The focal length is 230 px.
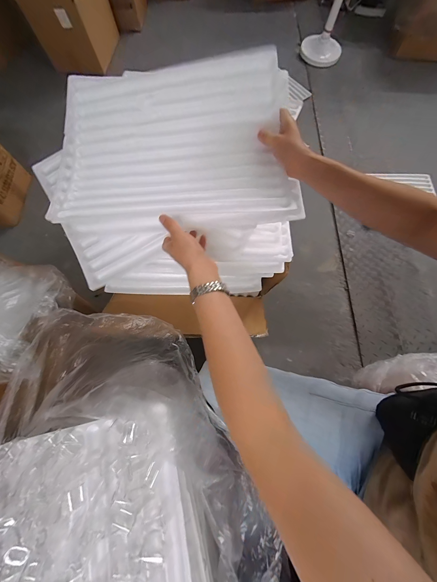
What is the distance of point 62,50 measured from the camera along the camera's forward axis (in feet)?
4.889

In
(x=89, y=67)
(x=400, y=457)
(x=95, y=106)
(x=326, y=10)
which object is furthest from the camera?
(x=326, y=10)

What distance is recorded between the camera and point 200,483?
386mm

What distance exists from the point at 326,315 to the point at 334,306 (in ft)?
0.186

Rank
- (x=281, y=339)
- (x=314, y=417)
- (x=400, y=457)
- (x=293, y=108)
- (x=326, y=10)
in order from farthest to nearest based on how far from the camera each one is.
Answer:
(x=326, y=10) > (x=281, y=339) > (x=293, y=108) > (x=314, y=417) > (x=400, y=457)

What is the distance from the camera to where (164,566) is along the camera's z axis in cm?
32.1

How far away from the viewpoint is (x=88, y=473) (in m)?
0.369

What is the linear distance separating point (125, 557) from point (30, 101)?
2446 millimetres

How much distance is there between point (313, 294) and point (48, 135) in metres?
2.261

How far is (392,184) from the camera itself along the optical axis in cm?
34.3

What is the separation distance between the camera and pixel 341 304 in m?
1.032

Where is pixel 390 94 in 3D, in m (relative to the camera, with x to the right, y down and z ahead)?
(1.067, -1.225, 1.448)

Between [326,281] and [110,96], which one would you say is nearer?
[110,96]

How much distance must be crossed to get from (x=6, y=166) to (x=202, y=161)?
124.7 centimetres

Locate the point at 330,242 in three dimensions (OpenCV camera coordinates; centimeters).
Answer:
(53.8, -23.4, 111.8)

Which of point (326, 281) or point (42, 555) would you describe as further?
point (326, 281)

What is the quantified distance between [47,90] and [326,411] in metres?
2.460

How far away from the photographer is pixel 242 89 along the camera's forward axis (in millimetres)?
426

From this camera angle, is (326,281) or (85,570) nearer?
(85,570)

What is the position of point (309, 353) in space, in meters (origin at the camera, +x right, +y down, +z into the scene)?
(0.379, 0.264, 0.974)

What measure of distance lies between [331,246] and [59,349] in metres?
1.136

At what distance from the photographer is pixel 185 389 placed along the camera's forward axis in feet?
1.447

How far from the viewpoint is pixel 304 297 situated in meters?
1.032
